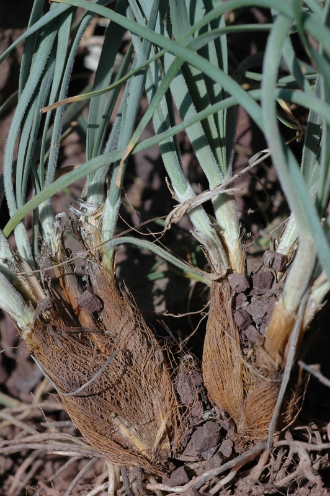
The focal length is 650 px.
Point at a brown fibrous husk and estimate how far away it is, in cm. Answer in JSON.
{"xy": [127, 378], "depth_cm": 16.3}
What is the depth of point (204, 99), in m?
0.154
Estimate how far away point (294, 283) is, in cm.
13.2
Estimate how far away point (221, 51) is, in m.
0.154
